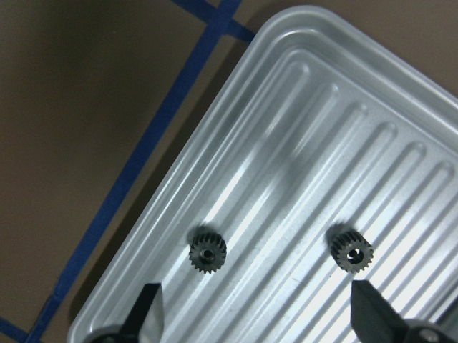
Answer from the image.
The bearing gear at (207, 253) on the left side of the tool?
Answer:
yes
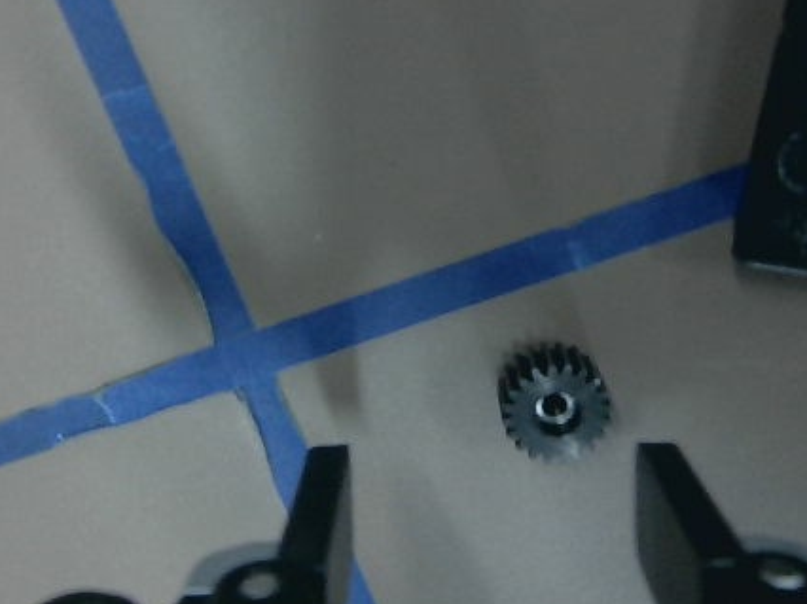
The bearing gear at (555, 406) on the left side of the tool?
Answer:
no
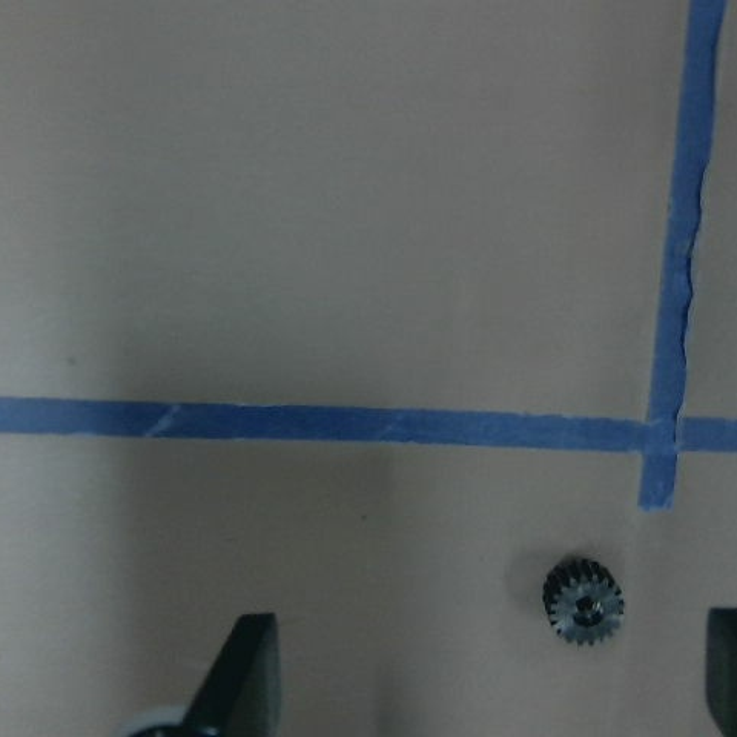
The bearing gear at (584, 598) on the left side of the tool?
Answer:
no
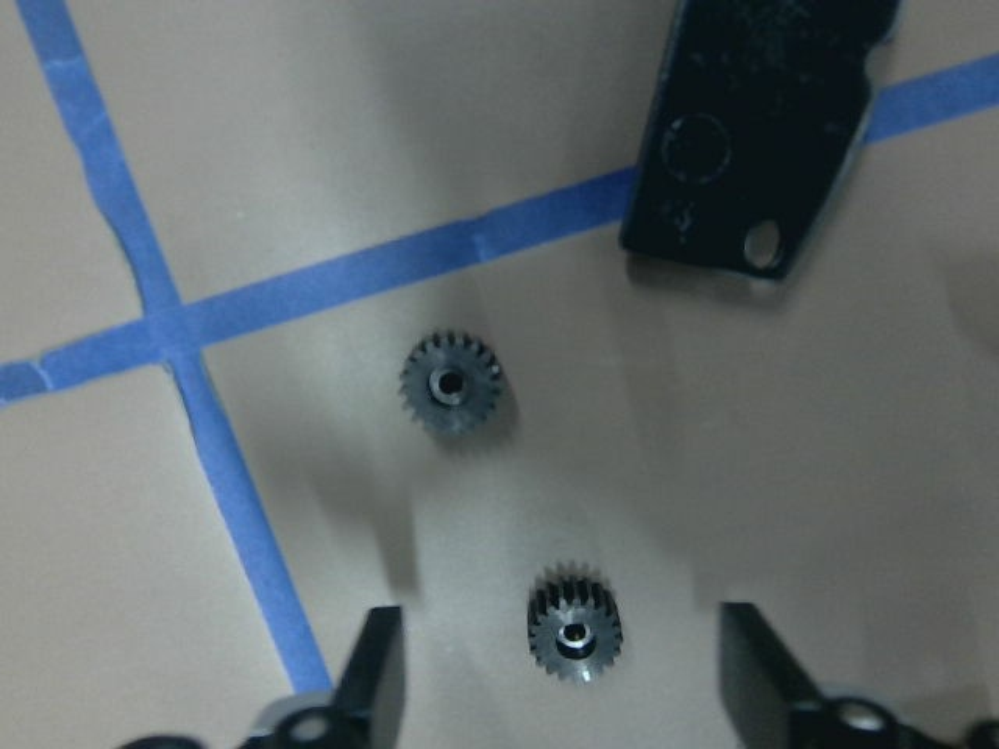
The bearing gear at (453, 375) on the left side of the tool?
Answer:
yes
